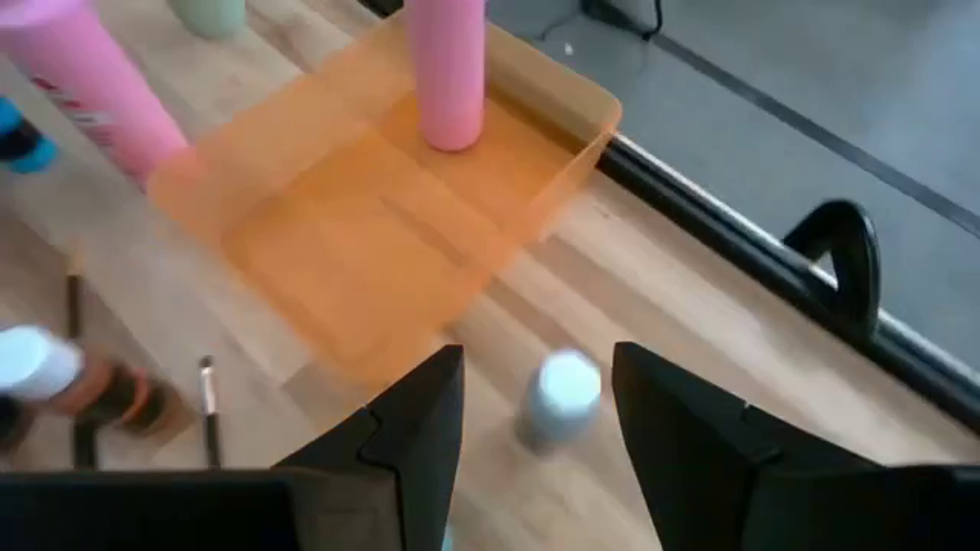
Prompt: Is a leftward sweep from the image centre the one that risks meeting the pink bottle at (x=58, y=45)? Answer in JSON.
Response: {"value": "yes"}

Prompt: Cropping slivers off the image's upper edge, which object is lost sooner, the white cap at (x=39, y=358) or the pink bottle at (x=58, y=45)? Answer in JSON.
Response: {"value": "the pink bottle"}

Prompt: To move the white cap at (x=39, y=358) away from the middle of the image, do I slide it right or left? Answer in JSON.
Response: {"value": "left"}

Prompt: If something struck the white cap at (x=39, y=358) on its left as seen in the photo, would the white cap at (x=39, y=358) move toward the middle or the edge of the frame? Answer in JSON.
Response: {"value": "the middle"}

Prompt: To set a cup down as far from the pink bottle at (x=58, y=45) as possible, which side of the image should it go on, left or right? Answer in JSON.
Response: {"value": "right"}

